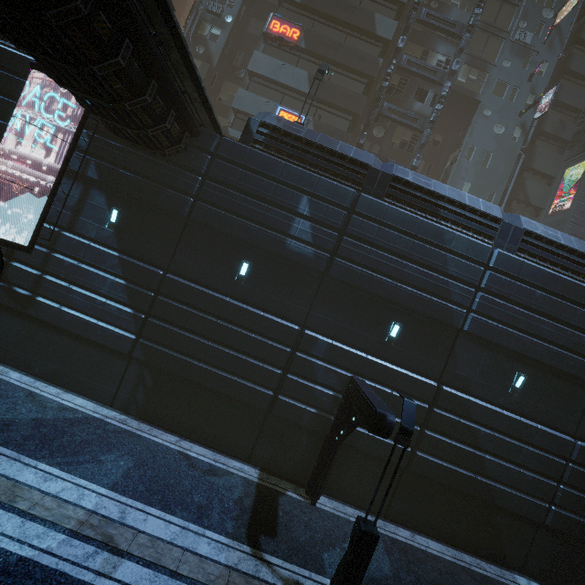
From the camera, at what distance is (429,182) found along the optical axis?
1267 centimetres

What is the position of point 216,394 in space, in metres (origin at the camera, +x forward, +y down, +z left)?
(11.91, 4.15, 3.11)

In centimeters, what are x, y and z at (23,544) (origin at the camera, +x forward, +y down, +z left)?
(618, 532, 569)

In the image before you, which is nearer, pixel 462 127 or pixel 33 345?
pixel 33 345

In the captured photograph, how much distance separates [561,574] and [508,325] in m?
10.4

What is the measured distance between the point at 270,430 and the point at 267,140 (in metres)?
12.0

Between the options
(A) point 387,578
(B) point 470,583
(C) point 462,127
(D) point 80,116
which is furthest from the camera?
(C) point 462,127

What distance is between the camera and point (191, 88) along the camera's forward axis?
9.69 meters

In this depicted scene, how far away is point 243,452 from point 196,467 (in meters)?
2.02

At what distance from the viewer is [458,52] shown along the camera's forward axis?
22891 millimetres

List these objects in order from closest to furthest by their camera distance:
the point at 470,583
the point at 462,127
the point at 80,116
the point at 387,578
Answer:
1. the point at 387,578
2. the point at 470,583
3. the point at 80,116
4. the point at 462,127

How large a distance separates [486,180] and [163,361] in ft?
91.4

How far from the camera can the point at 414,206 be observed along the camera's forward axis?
489 inches

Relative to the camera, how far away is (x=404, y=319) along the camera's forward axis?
11992mm

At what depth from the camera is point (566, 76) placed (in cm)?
2672

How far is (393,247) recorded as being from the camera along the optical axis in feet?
38.7

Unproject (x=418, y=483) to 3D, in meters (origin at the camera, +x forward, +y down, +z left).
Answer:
(11.95, 7.78, -5.13)

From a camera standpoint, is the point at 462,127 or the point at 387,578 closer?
the point at 387,578

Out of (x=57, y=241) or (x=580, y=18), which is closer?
(x=57, y=241)

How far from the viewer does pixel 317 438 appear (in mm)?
11930

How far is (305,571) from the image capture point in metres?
8.19

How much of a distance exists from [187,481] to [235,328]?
17.6ft

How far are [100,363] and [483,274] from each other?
52.7 feet
